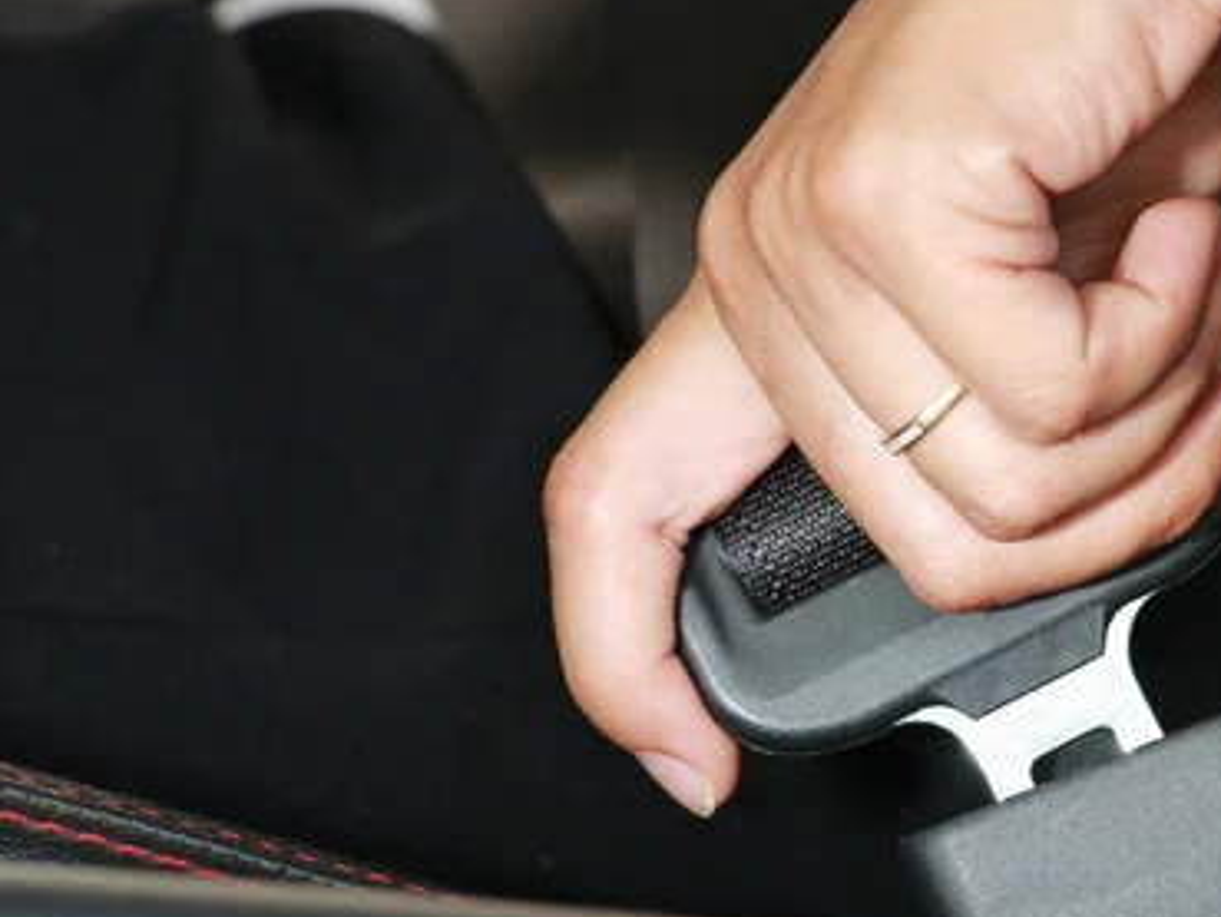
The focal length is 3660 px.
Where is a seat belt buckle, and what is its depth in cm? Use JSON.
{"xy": [918, 647], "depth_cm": 50.3}
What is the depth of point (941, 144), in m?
0.452
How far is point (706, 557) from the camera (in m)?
0.517
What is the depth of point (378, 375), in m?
0.592
